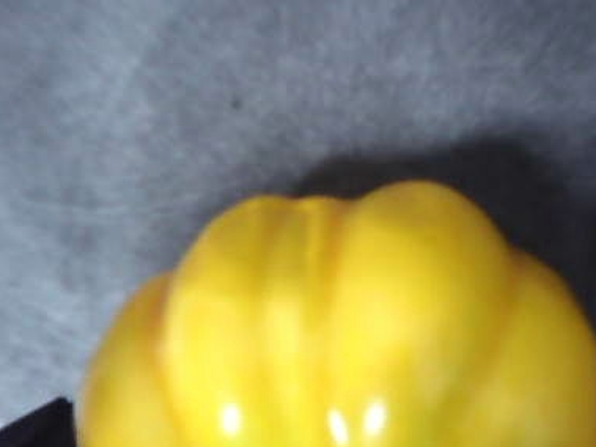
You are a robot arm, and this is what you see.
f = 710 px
the spot at (582, 5) distance from viewpoint	4.3 inches
the spot at (562, 55) distance from lens	4.4 inches
Euclidean the spot at (581, 210)–the spot at (266, 422)	2.7 inches
distance from camera to the spot at (266, 422)	3.1 inches
the spot at (153, 359) distance from viewpoint	3.5 inches
the spot at (581, 210) depth (from camera)	4.6 inches
